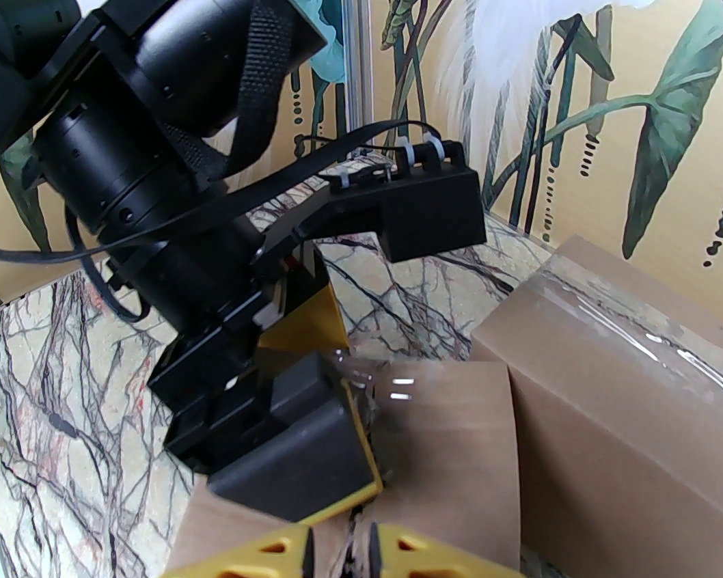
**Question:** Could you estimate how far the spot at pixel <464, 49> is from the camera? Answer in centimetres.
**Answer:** 55.7 centimetres

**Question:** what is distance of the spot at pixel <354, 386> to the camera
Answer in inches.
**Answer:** 8.2 inches

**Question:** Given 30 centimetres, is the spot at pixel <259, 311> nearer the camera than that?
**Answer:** yes

